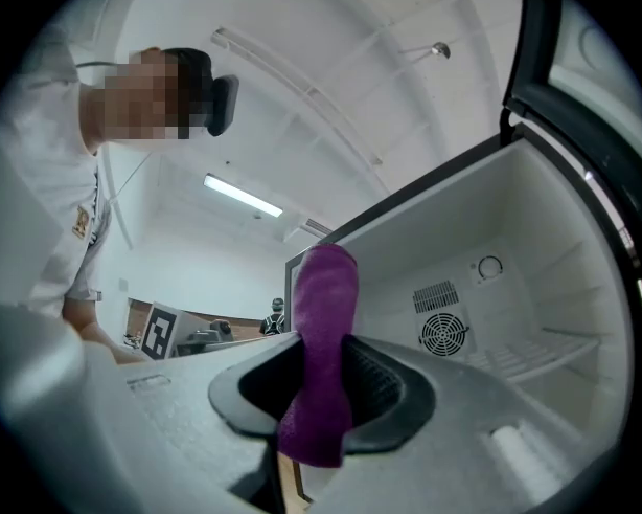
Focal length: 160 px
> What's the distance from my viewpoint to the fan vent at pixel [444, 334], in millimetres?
236 millimetres
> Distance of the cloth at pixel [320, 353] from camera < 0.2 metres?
Yes
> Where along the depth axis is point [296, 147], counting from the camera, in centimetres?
212.0 centimetres
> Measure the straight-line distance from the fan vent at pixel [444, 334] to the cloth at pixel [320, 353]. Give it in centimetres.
28.6 centimetres
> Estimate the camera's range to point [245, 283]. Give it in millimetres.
3243 millimetres
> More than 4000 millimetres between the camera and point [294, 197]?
No
